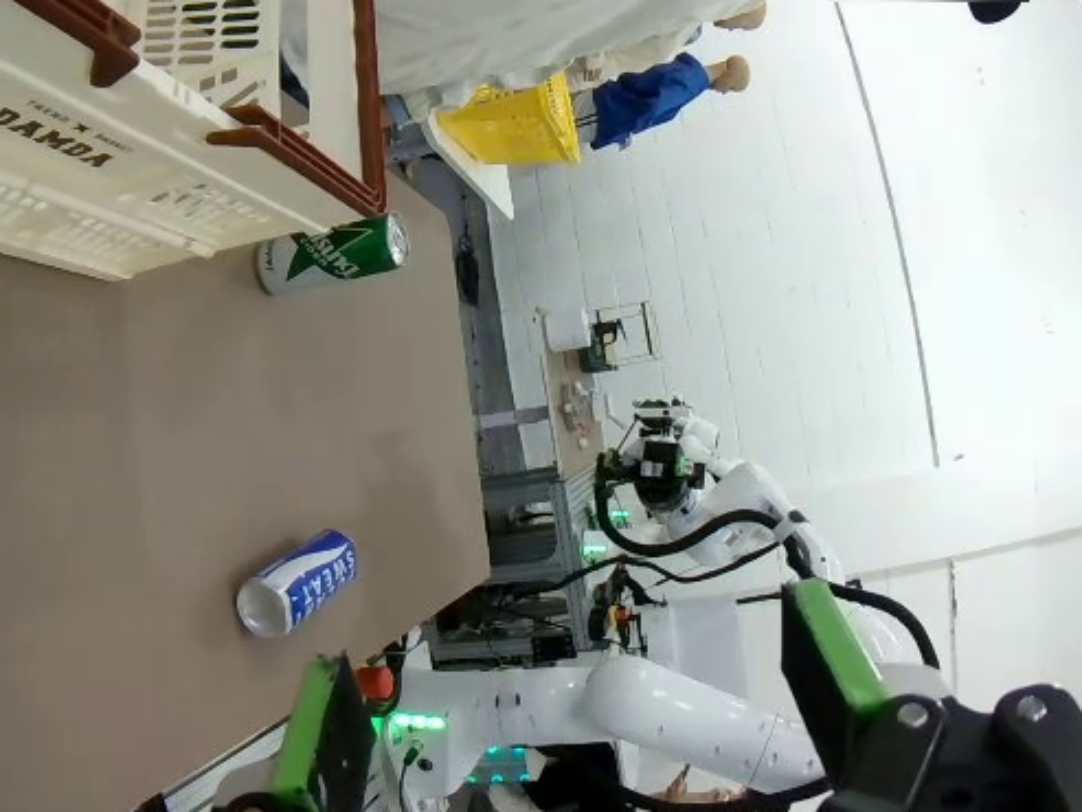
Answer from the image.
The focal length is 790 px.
Would you be wrong to say the basket near (x=71, y=132) is in neither the centre nor the left of the picture?
yes
Which way, left or right, should you tell someone standing behind the camera and facing the same way to turn so the basket near (x=71, y=132) is straight ahead?
left
